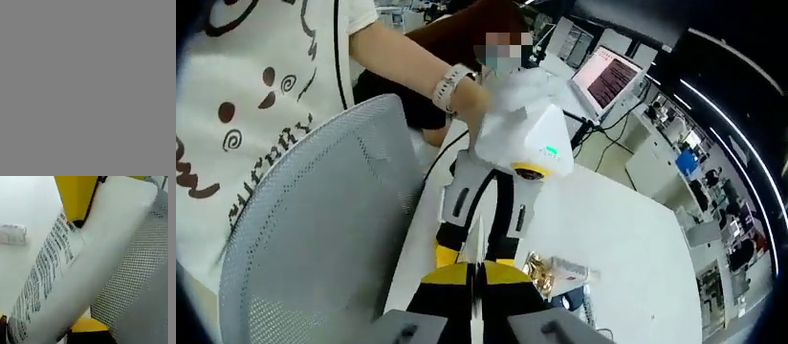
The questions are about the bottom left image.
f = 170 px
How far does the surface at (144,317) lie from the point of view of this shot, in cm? 23.8 cm
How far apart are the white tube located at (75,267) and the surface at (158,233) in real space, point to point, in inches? 8.6 in
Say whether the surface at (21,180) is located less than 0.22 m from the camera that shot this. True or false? false
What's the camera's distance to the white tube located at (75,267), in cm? 6.7 cm
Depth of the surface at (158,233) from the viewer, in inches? 9.6 in
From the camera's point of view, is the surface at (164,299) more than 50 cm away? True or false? false
